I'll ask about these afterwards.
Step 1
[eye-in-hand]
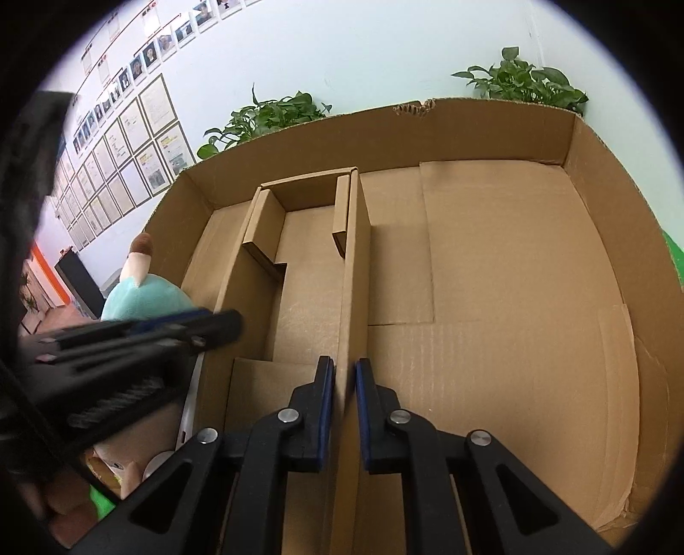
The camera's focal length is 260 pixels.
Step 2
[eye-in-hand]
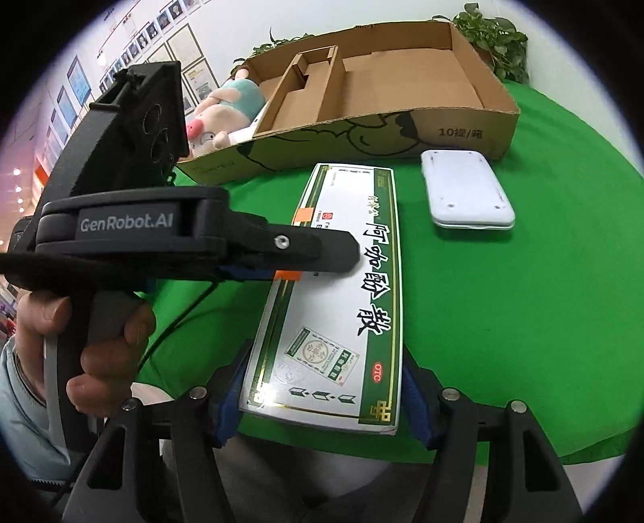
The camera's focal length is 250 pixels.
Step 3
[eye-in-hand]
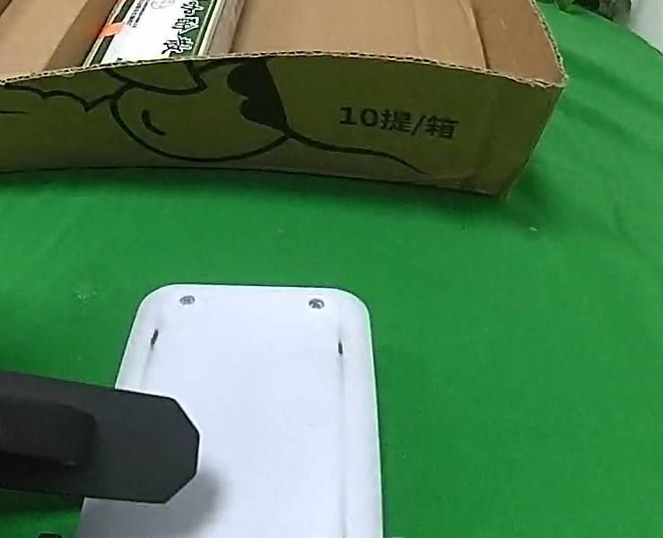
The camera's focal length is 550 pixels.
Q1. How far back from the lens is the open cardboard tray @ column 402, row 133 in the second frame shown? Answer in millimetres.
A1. around 196 millimetres

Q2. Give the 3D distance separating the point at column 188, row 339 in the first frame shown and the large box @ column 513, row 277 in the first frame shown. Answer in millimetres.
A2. around 203 millimetres

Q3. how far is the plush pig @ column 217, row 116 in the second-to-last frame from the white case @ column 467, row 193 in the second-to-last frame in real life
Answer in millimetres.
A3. around 326 millimetres

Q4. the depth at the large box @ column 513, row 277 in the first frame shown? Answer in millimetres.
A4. around 157 millimetres

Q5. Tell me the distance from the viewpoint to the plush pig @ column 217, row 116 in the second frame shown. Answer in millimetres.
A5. around 272 millimetres

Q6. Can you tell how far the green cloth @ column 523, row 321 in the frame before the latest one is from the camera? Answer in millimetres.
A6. around 113 millimetres

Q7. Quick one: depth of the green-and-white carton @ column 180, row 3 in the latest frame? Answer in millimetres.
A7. around 254 millimetres

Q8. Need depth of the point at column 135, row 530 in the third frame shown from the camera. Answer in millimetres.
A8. around 94 millimetres

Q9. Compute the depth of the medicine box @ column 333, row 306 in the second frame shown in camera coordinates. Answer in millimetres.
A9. around 107 millimetres

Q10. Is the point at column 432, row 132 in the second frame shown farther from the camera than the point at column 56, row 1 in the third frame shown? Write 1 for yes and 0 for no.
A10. 0

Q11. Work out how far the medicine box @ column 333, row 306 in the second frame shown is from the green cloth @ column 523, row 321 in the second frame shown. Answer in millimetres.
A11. around 121 millimetres

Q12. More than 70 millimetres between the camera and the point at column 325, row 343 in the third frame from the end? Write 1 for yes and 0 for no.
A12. 1

